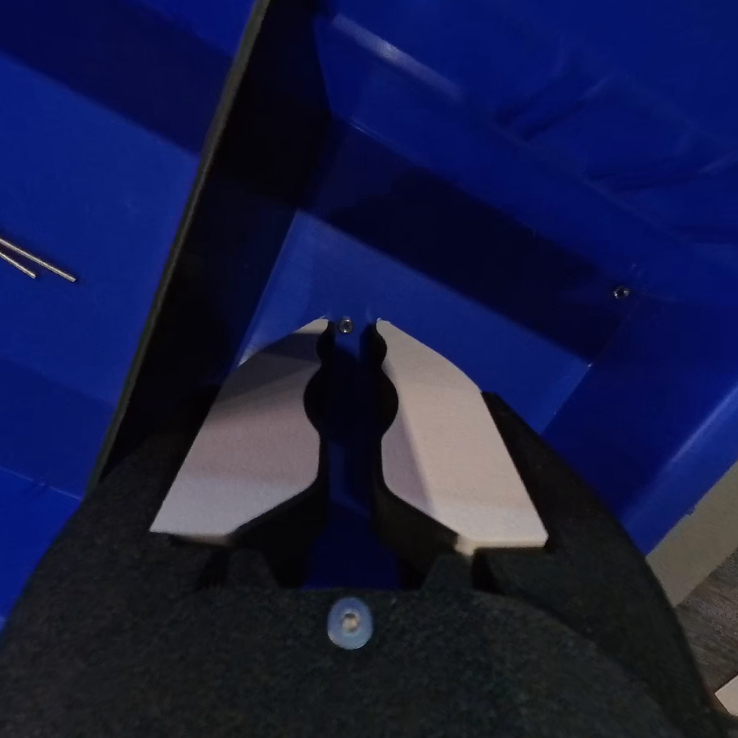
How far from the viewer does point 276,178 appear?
0.096m

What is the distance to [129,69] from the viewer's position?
11.4cm

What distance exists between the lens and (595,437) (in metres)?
0.139

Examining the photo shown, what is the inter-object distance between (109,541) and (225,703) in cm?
3.2

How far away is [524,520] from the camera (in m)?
0.069

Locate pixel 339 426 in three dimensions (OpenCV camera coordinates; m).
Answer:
(-0.013, 0.023, 0.160)

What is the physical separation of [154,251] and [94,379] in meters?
0.058

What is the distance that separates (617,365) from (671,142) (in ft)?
0.306

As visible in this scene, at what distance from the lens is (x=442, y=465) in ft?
0.254

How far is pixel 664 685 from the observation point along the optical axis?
0.051 metres

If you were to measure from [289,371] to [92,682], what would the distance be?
66mm

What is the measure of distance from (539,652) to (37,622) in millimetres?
65

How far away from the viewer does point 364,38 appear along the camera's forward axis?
0.246ft

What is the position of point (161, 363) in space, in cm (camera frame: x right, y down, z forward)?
(-4.4, -0.1, 8.0)

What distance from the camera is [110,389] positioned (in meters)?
0.151

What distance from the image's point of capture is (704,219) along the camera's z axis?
0.081 metres

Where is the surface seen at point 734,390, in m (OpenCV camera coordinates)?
(0.096, 0.005, 0.107)

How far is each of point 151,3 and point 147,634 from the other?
0.151 metres
